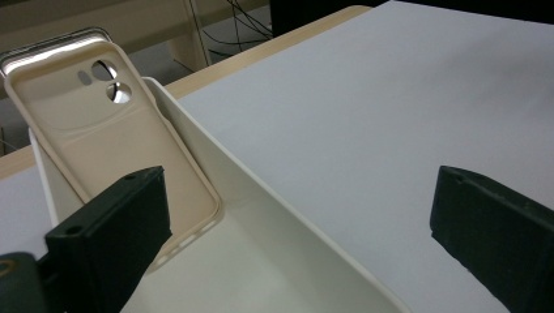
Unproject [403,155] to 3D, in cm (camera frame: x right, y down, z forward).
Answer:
(12.5, -0.1, 27.9)

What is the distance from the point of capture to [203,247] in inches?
8.88

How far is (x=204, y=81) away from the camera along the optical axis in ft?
1.581

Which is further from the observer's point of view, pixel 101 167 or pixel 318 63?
pixel 318 63

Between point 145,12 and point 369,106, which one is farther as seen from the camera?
point 145,12

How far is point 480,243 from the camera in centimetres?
6.9

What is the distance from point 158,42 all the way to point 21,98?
1555 millimetres

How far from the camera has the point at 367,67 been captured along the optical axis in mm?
415

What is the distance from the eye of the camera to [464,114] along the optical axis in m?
0.316

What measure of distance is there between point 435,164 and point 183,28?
5.452ft

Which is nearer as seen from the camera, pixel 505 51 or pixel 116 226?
pixel 116 226

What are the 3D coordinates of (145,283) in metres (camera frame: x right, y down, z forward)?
(-0.096, 0.094, 0.207)

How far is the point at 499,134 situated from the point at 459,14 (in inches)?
13.79

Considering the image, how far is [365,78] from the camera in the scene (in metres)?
0.391

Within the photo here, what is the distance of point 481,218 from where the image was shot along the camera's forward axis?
0.068 meters

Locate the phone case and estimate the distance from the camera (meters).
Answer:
(110, 142), 0.220 meters

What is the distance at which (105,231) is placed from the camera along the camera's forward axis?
0.209ft

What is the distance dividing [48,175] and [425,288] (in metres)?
0.251
